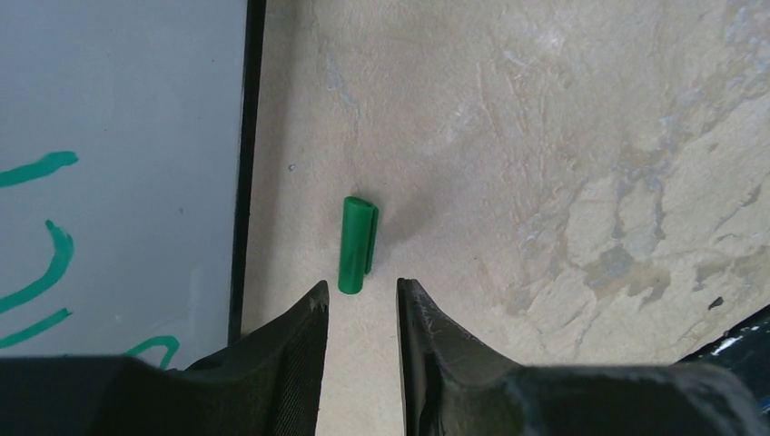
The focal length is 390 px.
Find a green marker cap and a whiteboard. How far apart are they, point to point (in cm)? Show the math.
Green marker cap: at (360, 211), depth ≈ 15.1 cm
Whiteboard: at (121, 70), depth ≈ 8.1 cm
Offset in the image plane ≈ 5.2 cm
Depth offset = 15.1 - 8.1 = 7.0 cm
Straight-line distance = √(offset in the image plane² + depth offset²) = √(5.2² + 7.0²) = 8.7 cm
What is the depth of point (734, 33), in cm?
14.3
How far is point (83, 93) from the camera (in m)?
0.077
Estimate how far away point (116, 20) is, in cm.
7.7
